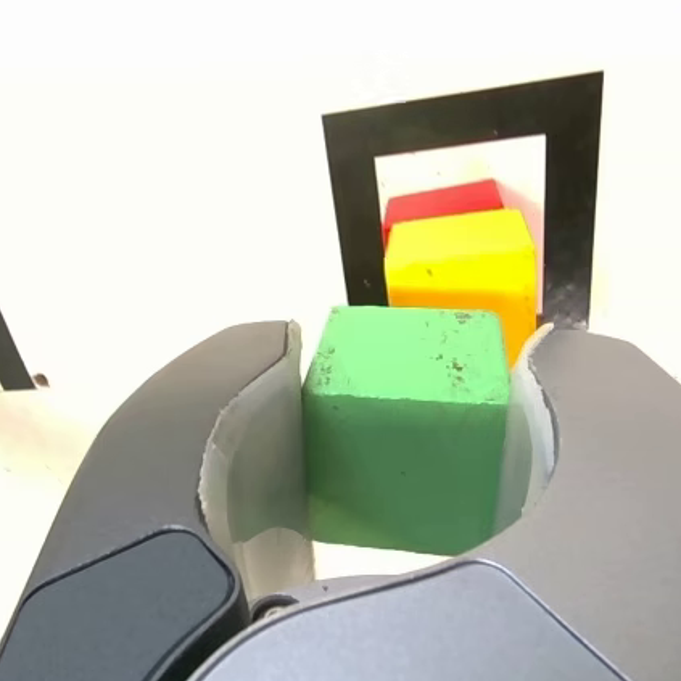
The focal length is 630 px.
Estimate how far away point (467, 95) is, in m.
0.221
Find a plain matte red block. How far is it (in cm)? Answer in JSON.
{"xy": [475, 197], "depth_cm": 22.6}
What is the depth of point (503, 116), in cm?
22.3
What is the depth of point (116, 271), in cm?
28.3
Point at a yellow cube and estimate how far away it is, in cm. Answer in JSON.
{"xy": [458, 261], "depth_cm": 16.8}
